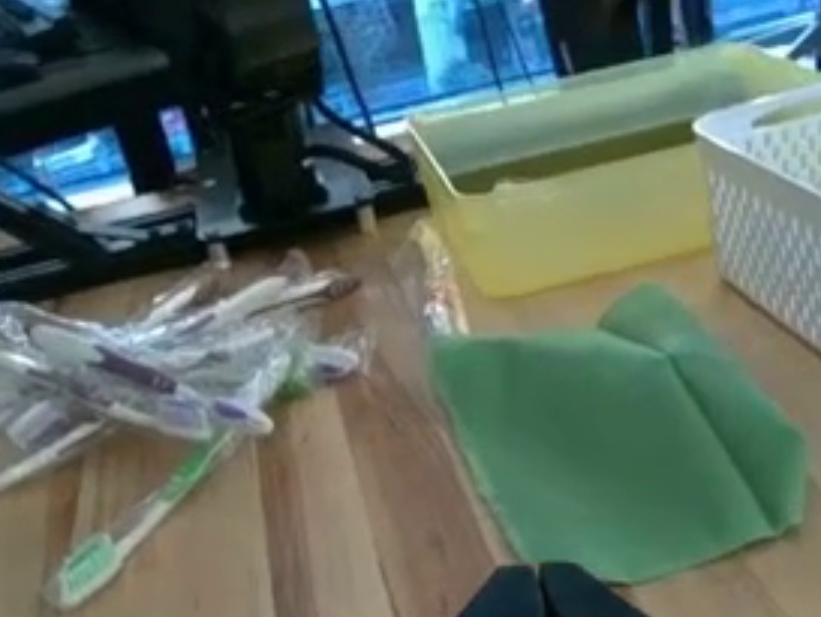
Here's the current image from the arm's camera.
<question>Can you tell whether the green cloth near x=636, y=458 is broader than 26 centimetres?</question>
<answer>No</answer>
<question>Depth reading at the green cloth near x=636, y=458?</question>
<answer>40.4 centimetres</answer>
